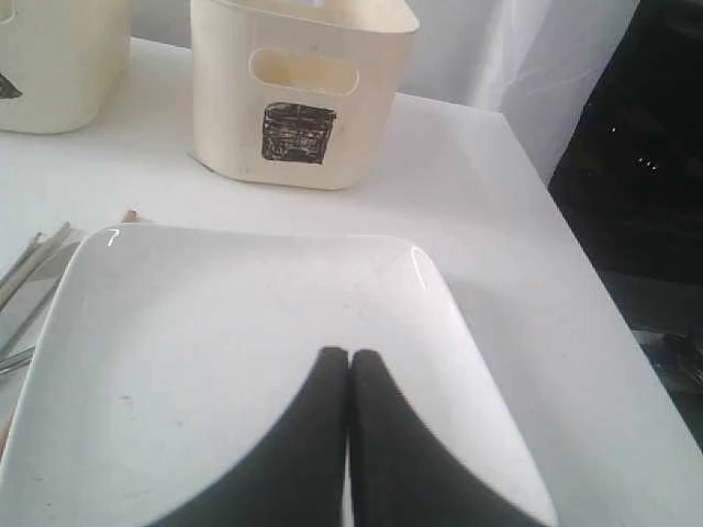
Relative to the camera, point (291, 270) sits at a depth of 39.1 centimetres.
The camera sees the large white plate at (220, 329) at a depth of 33.9 centimetres.
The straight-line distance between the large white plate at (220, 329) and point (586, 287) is 31.7 centimetres.
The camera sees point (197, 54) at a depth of 40.4 centimetres.
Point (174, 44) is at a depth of 77.3 centimetres.
